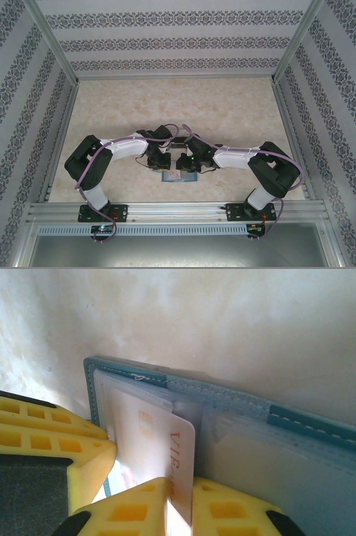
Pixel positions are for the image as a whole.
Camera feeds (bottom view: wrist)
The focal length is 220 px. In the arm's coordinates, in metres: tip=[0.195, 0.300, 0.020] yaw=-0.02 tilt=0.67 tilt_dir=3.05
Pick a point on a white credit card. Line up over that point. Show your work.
White credit card: at (161, 436)
Spot straight below the gripper: (179, 487)
Error right in the picture ≈ -0.008 m
Error up in the picture ≈ 0.024 m
Picture right, in the arm's axes = (cos(yaw), sin(yaw)) = (cos(-0.02), sin(-0.02)) = (1.000, -0.020)
Picture up, in the arm's axes = (-sin(yaw), cos(yaw)) = (0.020, 1.000)
Move = error right * picture right + error up * picture up = -0.008 * (1.000, -0.020) + 0.024 * (0.020, 1.000) = (-0.008, 0.024) m
New position = tip + move = (0.195, 0.300) + (-0.008, 0.024) = (0.187, 0.324) m
Length of the move = sqrt((-0.008)^2 + 0.024^2) = 0.025 m
Lined up to begin with (within 0.02 m)? 0.025 >= 0.02, so no
